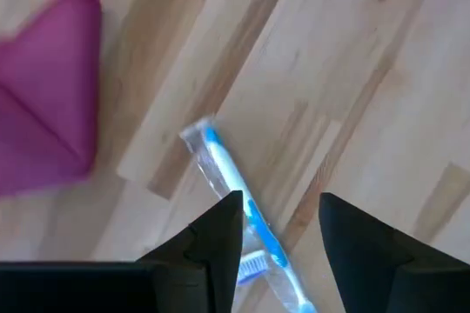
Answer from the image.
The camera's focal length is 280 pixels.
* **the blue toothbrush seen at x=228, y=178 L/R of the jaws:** Left.
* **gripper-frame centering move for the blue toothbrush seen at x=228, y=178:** Left 1.2 inches / down 1.3 inches.
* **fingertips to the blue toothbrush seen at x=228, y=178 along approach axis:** 4.0 inches.
